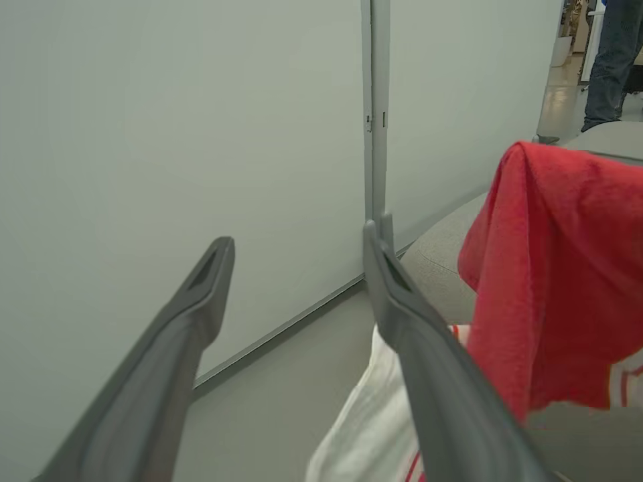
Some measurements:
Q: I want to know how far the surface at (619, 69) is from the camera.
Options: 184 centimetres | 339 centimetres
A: 184 centimetres
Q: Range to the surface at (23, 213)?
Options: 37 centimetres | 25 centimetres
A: 37 centimetres
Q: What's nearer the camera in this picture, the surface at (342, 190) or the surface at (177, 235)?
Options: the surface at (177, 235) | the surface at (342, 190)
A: the surface at (177, 235)
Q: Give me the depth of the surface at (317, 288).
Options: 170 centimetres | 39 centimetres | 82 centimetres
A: 82 centimetres
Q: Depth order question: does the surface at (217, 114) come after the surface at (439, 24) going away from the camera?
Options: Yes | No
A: No
